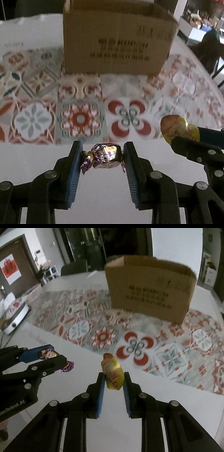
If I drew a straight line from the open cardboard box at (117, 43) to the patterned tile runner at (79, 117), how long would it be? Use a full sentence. Measured in 3D, the distance from the open cardboard box at (117, 43) to the patterned tile runner at (79, 117) is 6.3 inches.
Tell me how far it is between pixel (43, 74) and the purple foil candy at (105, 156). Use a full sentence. The distance separating pixel (43, 74) and the purple foil candy at (105, 156) is roughly 11.4 inches.
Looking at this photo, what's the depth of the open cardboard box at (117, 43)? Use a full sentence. The camera sees the open cardboard box at (117, 43) at a depth of 11.1 inches.
